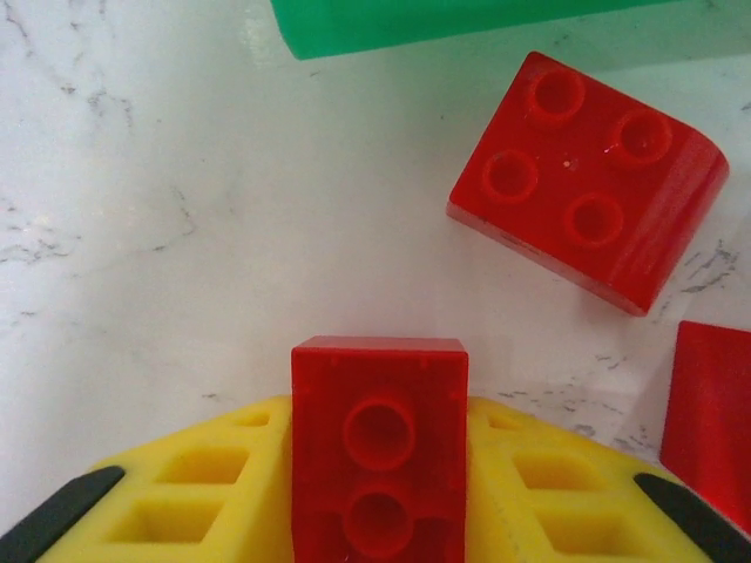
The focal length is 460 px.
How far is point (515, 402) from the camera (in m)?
0.102
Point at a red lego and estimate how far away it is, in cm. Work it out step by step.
Location: (588, 181)
Endpoints: (488, 127), (690, 236)
Apparent size = sqrt((690 - 488)^2 + (236 - 127)^2) = 230 px
Physical size: about 4.3 cm
Distance from the camera = focal length * physical size / apparent size = 460 * 4.3 / 230 = 8.6 cm
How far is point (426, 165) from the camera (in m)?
0.104
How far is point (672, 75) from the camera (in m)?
0.098
